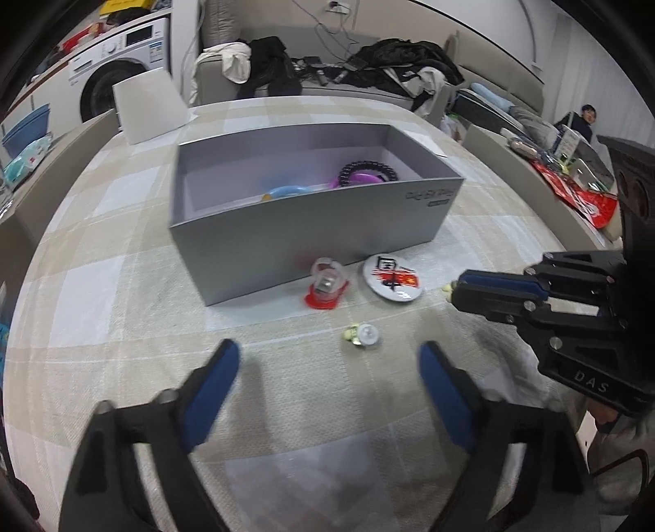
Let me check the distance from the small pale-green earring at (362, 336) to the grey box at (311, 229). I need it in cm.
Around 6.1 centimeters.
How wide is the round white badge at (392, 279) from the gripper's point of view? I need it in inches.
Around 1.7 inches.
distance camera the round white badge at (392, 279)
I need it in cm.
Around 15.8 centimeters.
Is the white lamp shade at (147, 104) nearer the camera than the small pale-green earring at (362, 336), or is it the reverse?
The small pale-green earring.
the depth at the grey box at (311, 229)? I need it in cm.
Around 12.7 centimeters.
